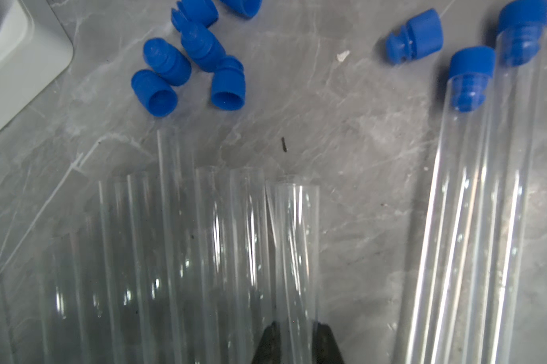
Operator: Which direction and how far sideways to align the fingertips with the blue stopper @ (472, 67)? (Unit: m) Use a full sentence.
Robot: Measured left/right from the fingertips, the blue stopper @ (472, 67) sits 0.065 metres right.
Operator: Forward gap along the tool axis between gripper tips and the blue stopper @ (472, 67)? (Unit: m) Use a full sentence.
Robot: The approach-axis offset between the TCP and the blue stopper @ (472, 67) is 0.049 metres.
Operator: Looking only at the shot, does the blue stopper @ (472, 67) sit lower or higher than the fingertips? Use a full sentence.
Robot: In the shot, the blue stopper @ (472, 67) appears higher than the fingertips.
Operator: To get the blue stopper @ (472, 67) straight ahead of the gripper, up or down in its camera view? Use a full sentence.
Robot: In the camera picture, the jaws need to travel toward the blue stopper @ (472, 67) by going up.
